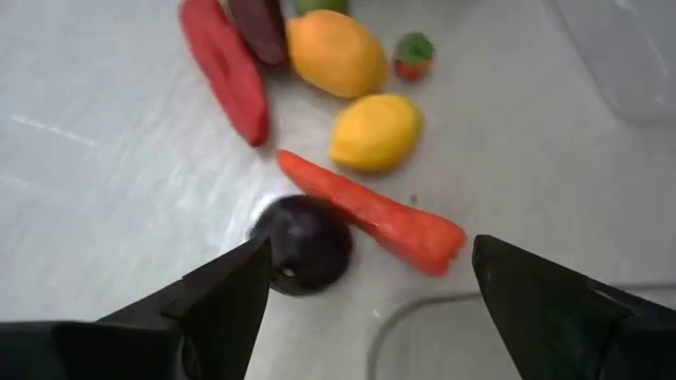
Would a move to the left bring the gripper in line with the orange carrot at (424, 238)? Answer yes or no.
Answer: No.
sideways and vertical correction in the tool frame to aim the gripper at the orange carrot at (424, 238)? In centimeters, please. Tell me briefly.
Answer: It's 4.7 cm to the right and 5.6 cm down.
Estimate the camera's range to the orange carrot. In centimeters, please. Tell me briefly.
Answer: Looks like 24.0 cm.
